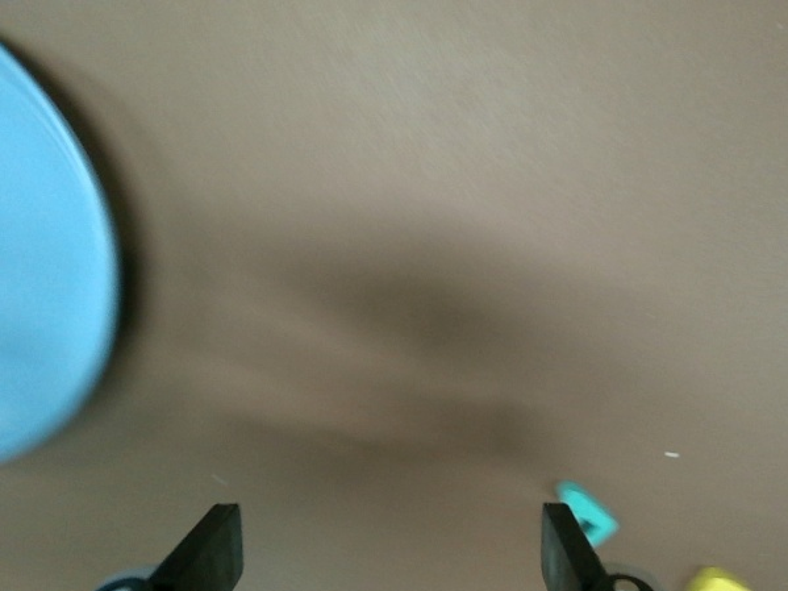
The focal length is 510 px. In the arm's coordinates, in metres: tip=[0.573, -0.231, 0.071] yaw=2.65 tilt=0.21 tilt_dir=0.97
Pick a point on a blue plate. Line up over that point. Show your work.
Blue plate: pixel (59, 288)
Spot straight below the gripper: (406, 403)
Offset right in the image ≈ -0.150 m
Offset up in the image ≈ 0.059 m
Image right, in the arm's axes = (cos(yaw), sin(yaw)) = (cos(2.65), sin(2.65)) = (-0.882, 0.472)
Image up, in the arm's axes = (-sin(yaw), cos(yaw)) = (-0.472, -0.882)
Move = offset right · image right + offset up · image up = -0.150 · (-0.882, 0.472) + 0.059 · (-0.472, -0.882) = (0.104, -0.123) m
New position = tip + move = (0.573, -0.231) + (0.104, -0.123) = (0.677, -0.354) m
Length of the move = √(0.104² + (-0.123)²) = 0.161 m
Lined up before the move (within 0.02 m)? 0.161 ≥ 0.02, so no
